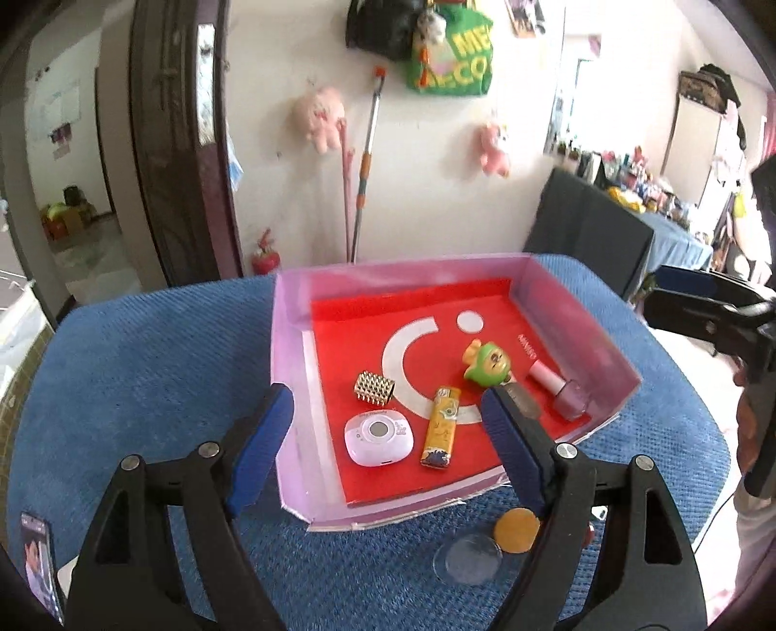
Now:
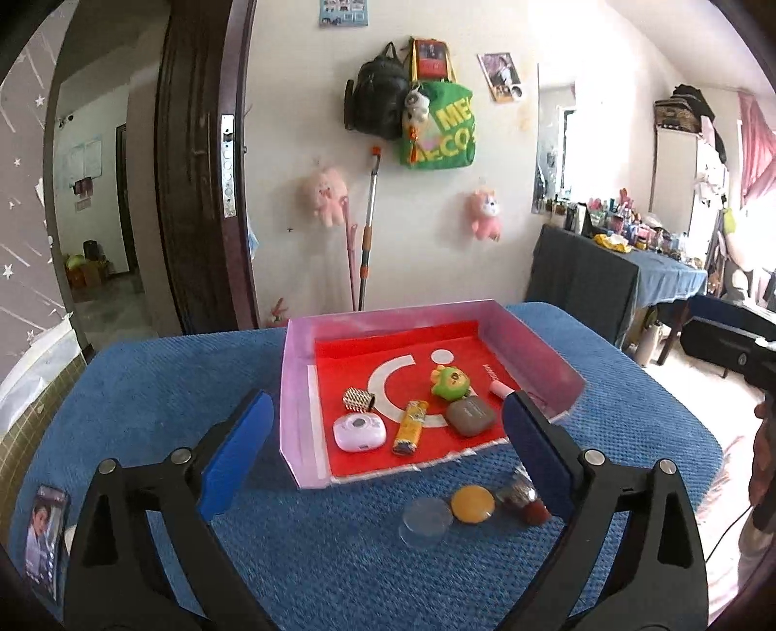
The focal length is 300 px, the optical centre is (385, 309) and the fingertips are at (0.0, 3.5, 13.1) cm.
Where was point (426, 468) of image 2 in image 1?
[464, 490]
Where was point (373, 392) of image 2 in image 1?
[392, 376]
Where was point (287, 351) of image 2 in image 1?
[277, 312]
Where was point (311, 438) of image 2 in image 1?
[313, 442]
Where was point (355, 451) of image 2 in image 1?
[374, 466]
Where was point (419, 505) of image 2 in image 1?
[457, 539]
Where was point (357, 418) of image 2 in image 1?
[376, 420]
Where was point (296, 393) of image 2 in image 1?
[290, 373]
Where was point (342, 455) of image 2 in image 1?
[357, 470]
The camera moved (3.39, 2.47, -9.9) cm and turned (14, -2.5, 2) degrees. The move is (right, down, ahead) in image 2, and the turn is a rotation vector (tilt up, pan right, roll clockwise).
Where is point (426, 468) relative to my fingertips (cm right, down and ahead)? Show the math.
Same point in image 1: (464, 490)
Lens distortion: too large to triangulate
Estimated depth: about 23.5 cm
Right of the camera: about 3.6 cm
Down from the camera: about 13.9 cm
From the fingertips = (right, down, depth) - fingertips = (3.6, 13.9, 23.5) - (0.0, 3.5, 13.1) = (3.6, 10.4, 10.4) cm
Would the fingertips close on that exact spot? no
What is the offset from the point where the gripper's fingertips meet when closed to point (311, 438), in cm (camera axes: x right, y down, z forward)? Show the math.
Same point in image 1: (313, 442)
Lens distortion: small
Without the rotation = (313, 442) rotated by (-14, 2.5, -2) degrees = (323, 543)
Shift in y = 543 - 438 = 105 px
Pixels from centre = 543 - 309 = 234 px
Depth = (focal length * move down - pixels from centre * move ahead) / shift = (300 * 2.47 - 234 * (-9.9)) / 105 = (741 - (-2316.6)) / 105 = 3057.6 / 105 = 29.1 cm
Right of the camera: about -7.9 cm
Down from the camera: about 13.7 cm
From the fingertips = (right, down, depth) - fingertips = (-7.9, 13.7, 29.1) - (0.0, 3.5, 13.1) = (-7.9, 10.2, 16.0) cm
Would the fingertips close on that exact spot? no
